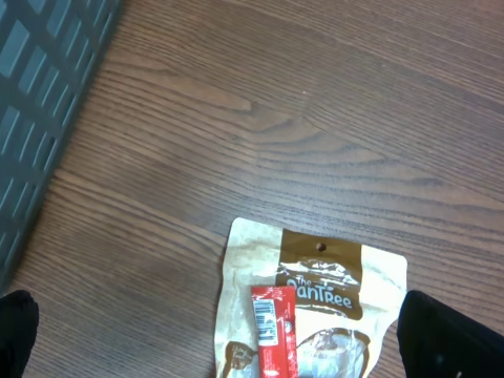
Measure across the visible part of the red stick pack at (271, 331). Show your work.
Real size ~ 2.7 cm
Edges: (258, 332), (294, 331)
Apparent size = sqrt((294 - 258)**2 + (332 - 331)**2) = 36 px
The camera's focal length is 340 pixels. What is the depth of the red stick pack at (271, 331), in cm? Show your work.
Distance = focal length * real size / apparent size = 340 * 2.7 / 36 = 25.5 cm
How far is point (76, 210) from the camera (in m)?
0.294
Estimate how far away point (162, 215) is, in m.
0.295
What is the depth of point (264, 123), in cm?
30.8
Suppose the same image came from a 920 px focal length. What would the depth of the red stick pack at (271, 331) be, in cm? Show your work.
Distance = focal length * real size / apparent size = 920 * 2.7 / 36 = 69.0 cm
